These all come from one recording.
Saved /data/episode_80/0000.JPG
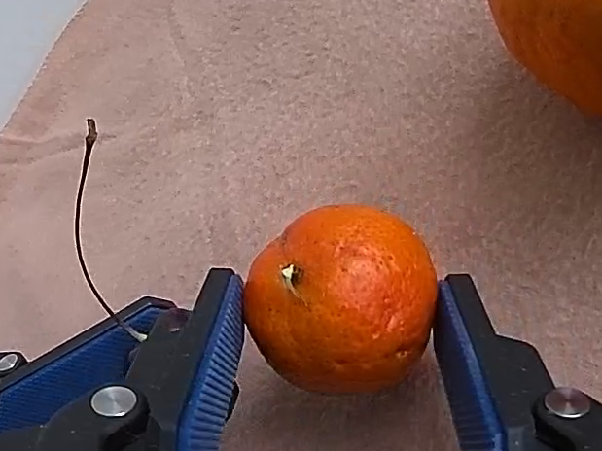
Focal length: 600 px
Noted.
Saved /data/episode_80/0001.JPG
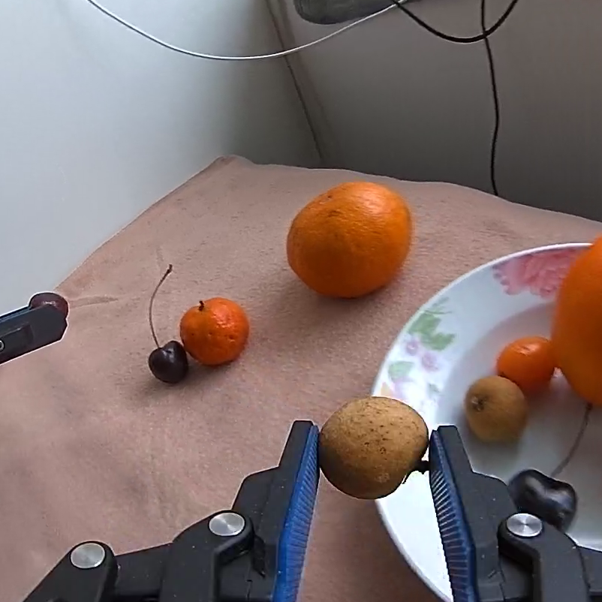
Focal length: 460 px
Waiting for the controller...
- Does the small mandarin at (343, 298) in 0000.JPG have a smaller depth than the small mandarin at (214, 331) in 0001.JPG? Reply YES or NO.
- YES.
